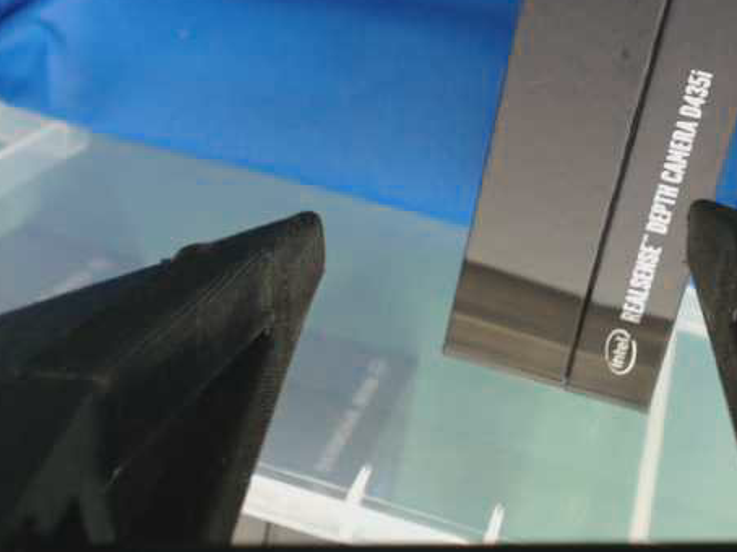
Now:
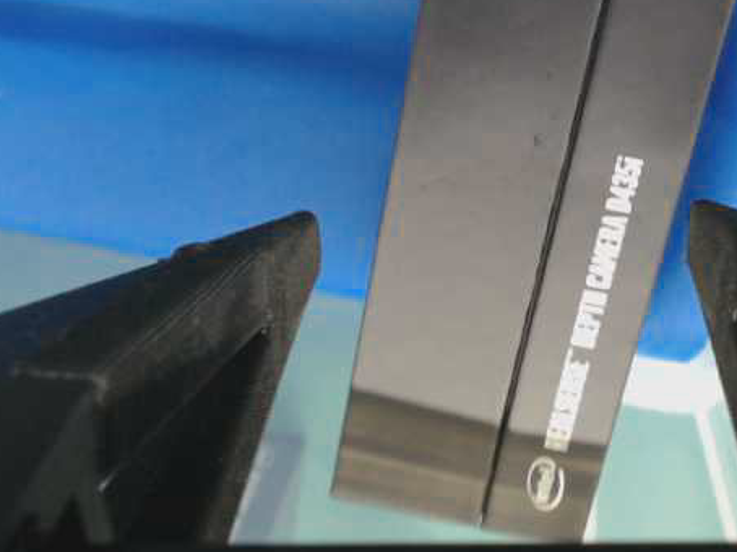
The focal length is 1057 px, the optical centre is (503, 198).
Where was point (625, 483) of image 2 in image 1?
[702, 417]
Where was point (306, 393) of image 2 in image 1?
[420, 316]
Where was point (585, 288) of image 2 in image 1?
[660, 181]
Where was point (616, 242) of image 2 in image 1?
[687, 143]
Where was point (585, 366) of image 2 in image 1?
[658, 249]
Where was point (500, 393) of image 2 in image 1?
[586, 270]
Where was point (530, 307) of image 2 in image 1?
[613, 196]
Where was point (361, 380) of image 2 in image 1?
[472, 255]
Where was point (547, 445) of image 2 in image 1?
[624, 317]
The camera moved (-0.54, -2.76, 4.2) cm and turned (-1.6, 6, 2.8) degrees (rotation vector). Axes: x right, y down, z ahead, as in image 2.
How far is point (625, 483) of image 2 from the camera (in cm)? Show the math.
In image 1: (702, 417)
Lens distortion: small
With the camera's turn undone = (702, 417) rotated by (1.6, -6, -2.8) degrees = (598, 376)
Parallax in y = 376 - 483 = -107 px
Pixels from centre = 376 - 198 = 178 px
Depth = (focal length * move down - pixels from centre * move ahead) / parallax = (1057 * (-2.76) - 178 * 4.2) / (-107) = (-2917.32 - 747.6) / (-107) = -3664.92 / (-107) = 34.3 cm
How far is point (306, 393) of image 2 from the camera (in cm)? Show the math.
In image 1: (420, 316)
Lens distortion: small
With the camera's turn undone = (420, 316) rotated by (1.6, -6, -2.8) degrees = (313, 294)
Parallax in y = 294 - 393 = -99 px
Pixels from centre = 294 - 198 = 96 px
Depth = (focal length * move down - pixels from centre * move ahead) / parallax = (1057 * (-2.76) - 96 * 4.2) / (-99) = (-2917.32 - 403.2) / (-99) = -3320.52 / (-99) = 33.5 cm
